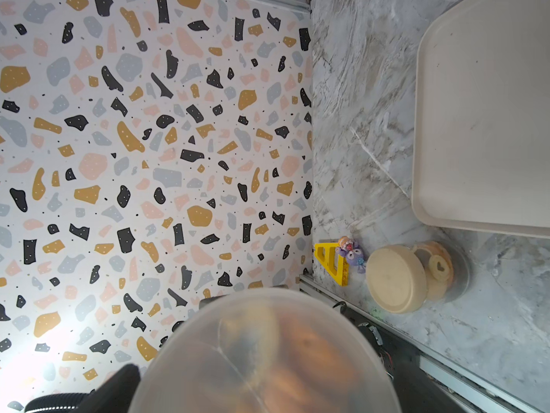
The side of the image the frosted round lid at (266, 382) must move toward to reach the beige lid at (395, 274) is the right.
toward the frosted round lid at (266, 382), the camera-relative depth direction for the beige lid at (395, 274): closer
